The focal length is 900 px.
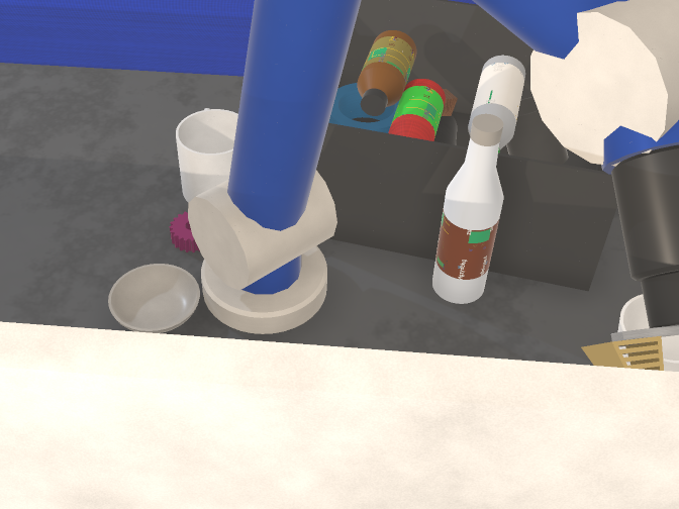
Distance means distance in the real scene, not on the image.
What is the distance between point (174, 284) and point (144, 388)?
0.72 meters

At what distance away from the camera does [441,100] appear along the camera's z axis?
107.1 cm

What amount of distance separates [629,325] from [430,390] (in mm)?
679

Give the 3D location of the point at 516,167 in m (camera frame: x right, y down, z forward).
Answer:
(0.185, -0.091, 0.946)

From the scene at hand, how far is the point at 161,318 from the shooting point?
987 mm

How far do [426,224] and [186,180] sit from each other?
0.30 metres

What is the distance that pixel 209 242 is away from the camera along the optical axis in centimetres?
93.9

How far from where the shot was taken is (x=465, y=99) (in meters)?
1.26

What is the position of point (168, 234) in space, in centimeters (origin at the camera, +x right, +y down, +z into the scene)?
(-20.9, -2.4, 108.6)

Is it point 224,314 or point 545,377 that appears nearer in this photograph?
point 545,377

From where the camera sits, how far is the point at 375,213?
1.04 m

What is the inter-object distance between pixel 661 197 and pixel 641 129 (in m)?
0.04

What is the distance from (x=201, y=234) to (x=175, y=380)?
0.65m

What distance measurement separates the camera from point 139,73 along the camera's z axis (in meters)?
1.33

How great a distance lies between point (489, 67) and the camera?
3.612 feet

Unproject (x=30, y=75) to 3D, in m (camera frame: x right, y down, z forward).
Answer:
(-0.458, -0.266, 1.315)

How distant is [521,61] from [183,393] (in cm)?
97.9

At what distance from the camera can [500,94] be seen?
1056 millimetres

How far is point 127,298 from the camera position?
100.1cm
